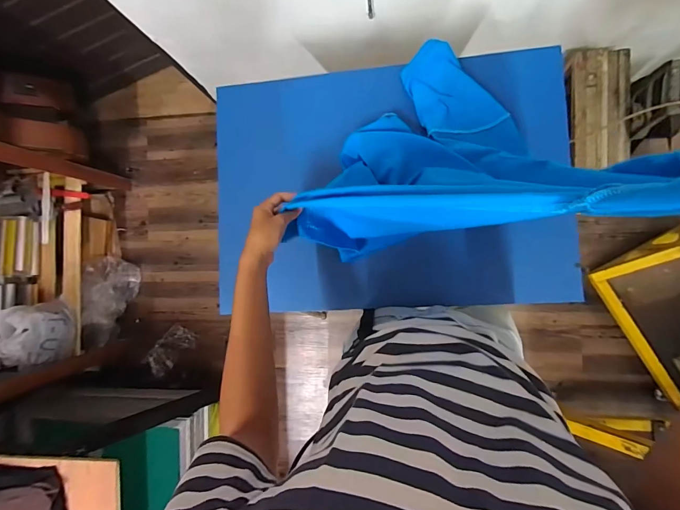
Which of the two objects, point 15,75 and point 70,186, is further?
point 70,186

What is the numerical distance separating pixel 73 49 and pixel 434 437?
6.357 feet

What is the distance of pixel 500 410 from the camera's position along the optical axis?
13.29 inches

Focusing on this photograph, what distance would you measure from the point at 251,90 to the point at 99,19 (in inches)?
49.37

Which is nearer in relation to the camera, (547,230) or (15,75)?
(547,230)

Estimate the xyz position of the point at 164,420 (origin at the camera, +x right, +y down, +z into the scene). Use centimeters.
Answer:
(-58.5, 55.5, 117.8)

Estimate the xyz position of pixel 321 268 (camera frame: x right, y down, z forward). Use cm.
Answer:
(-3.6, 2.7, 69.7)

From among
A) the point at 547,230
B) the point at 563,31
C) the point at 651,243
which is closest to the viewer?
the point at 547,230

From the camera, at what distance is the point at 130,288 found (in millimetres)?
1617

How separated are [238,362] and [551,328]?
1.33 m

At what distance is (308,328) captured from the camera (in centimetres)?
149.5

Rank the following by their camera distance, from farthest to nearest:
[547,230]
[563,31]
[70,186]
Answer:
1. [70,186]
2. [563,31]
3. [547,230]

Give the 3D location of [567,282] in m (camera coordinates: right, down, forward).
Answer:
(0.418, 0.051, 0.631)

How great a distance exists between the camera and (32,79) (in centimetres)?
119.3

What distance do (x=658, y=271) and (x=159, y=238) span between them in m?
2.02

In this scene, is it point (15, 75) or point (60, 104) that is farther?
point (60, 104)

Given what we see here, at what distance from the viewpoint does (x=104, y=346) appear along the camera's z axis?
158.0cm

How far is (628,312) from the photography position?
1.23 meters

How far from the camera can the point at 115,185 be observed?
1.64m

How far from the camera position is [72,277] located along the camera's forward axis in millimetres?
1374

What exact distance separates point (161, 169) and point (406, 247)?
139.3 cm

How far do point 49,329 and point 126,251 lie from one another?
49.2 cm

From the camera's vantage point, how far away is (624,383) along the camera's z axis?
4.326ft
